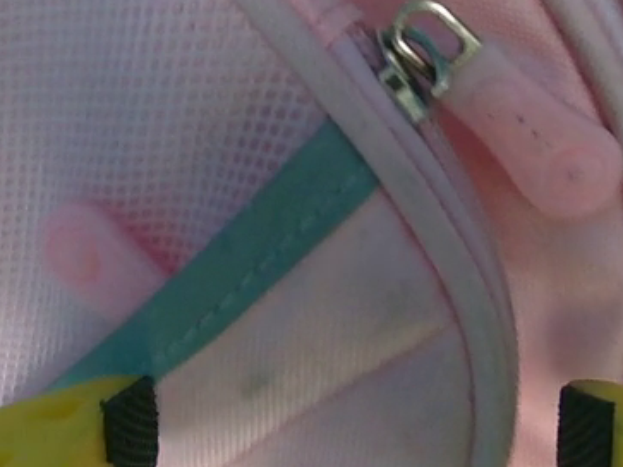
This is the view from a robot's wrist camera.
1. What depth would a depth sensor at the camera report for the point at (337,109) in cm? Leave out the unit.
7.8
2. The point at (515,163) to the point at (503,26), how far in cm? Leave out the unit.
1.9
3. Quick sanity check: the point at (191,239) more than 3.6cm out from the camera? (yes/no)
yes
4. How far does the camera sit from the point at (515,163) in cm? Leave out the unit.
8.9
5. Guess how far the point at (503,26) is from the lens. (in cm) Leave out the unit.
8.8
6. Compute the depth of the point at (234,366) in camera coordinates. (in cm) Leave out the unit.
9.5
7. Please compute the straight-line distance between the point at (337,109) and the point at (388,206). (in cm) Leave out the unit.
1.4
